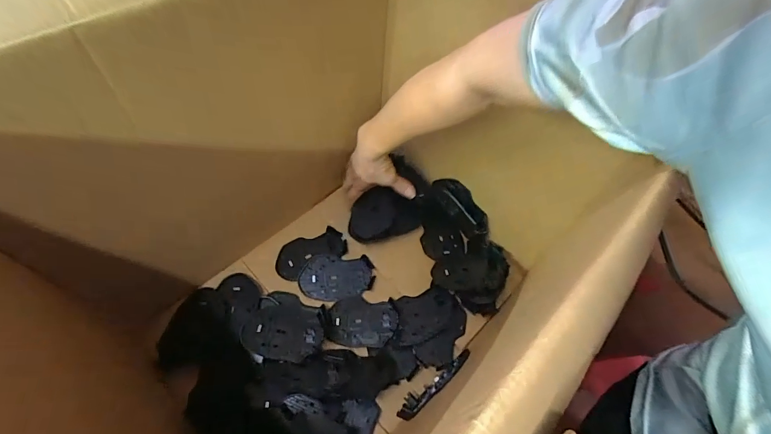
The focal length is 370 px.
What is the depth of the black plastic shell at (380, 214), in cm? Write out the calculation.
Endpoints: (349, 219), (421, 218)
Physical size ≈ 12.3 cm
Size in the image = √((421 − 349)² + (219 − 218)²) = 72 px
Distance from the camera = focal length × physical size ÷ size in the image = 370 × 12.3 ÷ 72 = 63.2 cm
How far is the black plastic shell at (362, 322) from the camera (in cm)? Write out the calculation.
Endpoints: (326, 322), (399, 322)
Physical size ≈ 10.9 cm
Size in the image = 399 − 326 = 73 px
Distance from the camera = focal length × physical size ÷ size in the image = 370 × 10.9 ÷ 73 = 55.2 cm
